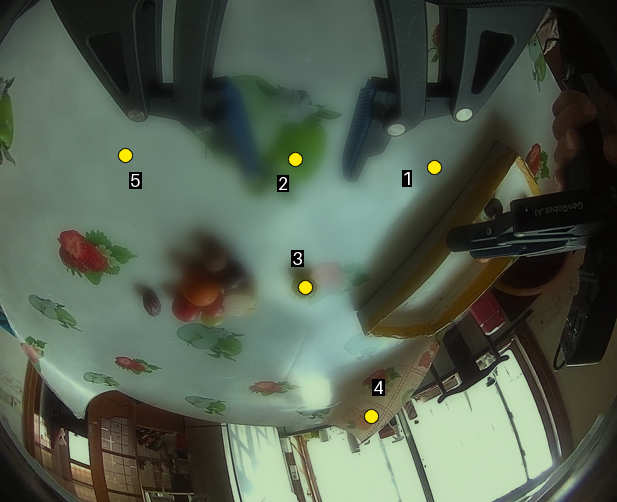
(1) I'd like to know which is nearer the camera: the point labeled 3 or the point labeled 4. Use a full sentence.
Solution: Between the point labeled 3 and the point labeled 4, the one that comes first in depth is the point labeled 3.
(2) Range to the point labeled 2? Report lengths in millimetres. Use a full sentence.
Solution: The point labeled 2 sits 153 mm from the camera.
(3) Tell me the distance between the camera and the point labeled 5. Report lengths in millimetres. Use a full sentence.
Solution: From the lens, the point labeled 5 is about 116 mm away.
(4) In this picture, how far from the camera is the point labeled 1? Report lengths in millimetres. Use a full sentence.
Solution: The picture puts the point labeled 1 at a depth of 183 mm.
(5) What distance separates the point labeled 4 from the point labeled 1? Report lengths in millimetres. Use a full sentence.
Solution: The estimated distance from the point labeled 1 to the point labeled 4 is 584 mm.
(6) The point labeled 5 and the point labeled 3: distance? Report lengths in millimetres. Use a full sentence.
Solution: distance from the point labeled 5 to the point labeled 3 is roughly 195 mm
